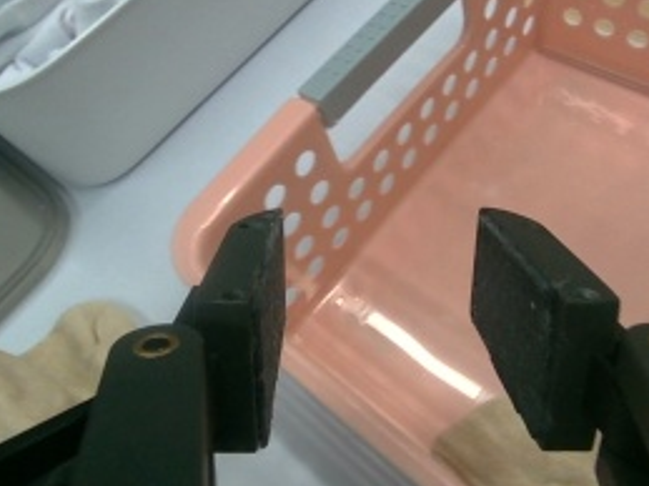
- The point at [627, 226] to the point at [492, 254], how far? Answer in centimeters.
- 15.1 centimeters
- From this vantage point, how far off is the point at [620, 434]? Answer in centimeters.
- 6.9 centimeters
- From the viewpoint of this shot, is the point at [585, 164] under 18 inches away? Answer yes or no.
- yes
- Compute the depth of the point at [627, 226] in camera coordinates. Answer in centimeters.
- 21.3 centimeters
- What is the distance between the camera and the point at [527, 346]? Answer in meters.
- 0.082 meters
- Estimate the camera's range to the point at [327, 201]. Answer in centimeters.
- 19.4 centimeters
